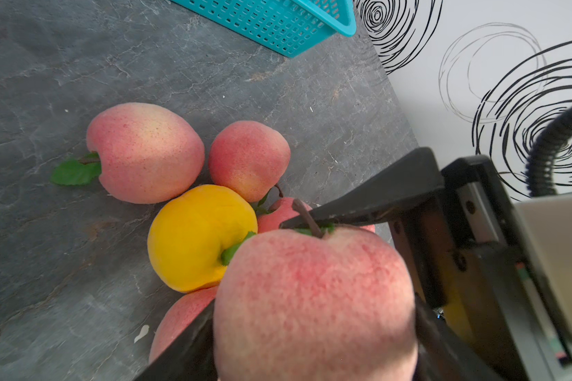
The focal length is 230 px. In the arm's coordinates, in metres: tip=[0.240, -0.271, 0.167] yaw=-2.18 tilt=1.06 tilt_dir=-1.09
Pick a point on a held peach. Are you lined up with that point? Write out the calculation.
Held peach: pixel (314, 304)
Spot straight below the gripper: (314, 307)
Offset right in the picture ≈ -0.019 m
Offset up in the picture ≈ 0.003 m
Picture right, in the arm's axes = (cos(yaw), sin(yaw)) = (cos(-2.18), sin(-2.18)) = (-0.572, -0.820)
Picture up, in the arm's axes = (-sin(yaw), cos(yaw)) = (0.820, -0.572)
Move = offset right × picture right + offset up × picture up = -0.019 × (-0.572, -0.820) + 0.003 × (0.820, -0.572) = (0.013, 0.014) m
New position = tip + move = (0.240, -0.271) + (0.013, 0.014) = (0.253, -0.257) m
Distance to move = √(0.013² + 0.014²) = 0.019 m
Lined up (within 0.02 m)? 0.019 < 0.02, so yes
